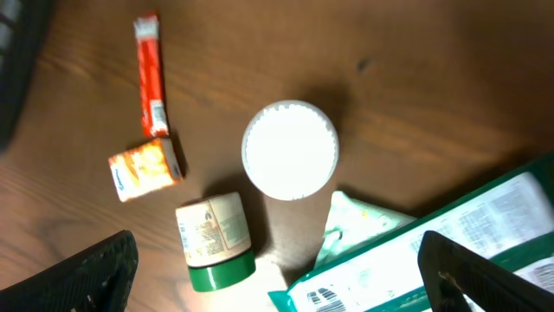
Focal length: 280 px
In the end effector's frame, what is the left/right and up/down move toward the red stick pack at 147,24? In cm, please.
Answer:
left: 16.1, up: 7.4
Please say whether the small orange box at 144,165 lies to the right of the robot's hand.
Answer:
no
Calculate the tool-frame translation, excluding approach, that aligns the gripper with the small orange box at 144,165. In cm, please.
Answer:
left: 14.6, down: 7.0
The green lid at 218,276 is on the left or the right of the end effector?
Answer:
left
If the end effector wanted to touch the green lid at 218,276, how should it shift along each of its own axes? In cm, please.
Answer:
left: 5.2, down: 13.6, forward: 11.4
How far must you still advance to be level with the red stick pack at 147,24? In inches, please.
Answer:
12.3
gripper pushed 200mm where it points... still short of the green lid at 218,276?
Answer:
no
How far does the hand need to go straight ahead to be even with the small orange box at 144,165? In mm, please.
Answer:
207
